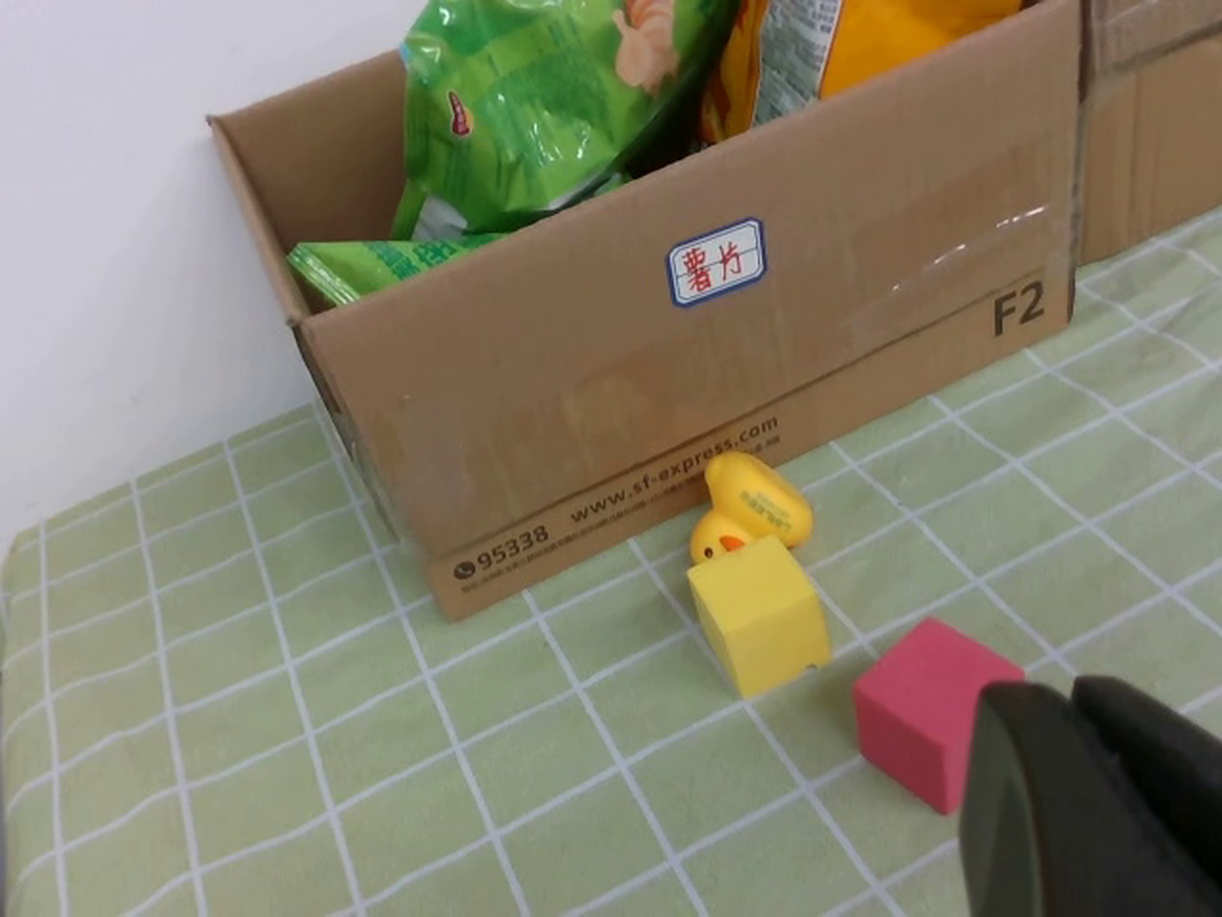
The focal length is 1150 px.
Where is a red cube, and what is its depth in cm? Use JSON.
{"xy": [934, 709], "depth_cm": 35.7}
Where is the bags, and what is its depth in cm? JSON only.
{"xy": [537, 98], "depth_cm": 50.0}
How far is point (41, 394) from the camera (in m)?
0.58
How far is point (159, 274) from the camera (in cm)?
57.1
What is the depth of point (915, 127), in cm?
42.4
